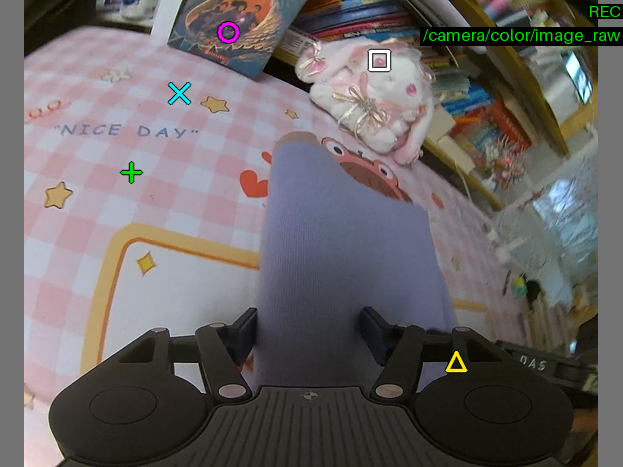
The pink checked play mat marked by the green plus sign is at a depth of 17.4 cm.
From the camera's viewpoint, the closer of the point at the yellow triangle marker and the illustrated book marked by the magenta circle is the point at the yellow triangle marker.
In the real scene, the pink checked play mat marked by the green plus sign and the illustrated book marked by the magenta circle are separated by 26.6 cm, point to point.
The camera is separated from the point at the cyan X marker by 24.2 cm.
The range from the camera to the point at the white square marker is 31.0 cm.
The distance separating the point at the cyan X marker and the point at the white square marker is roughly 27.5 cm.
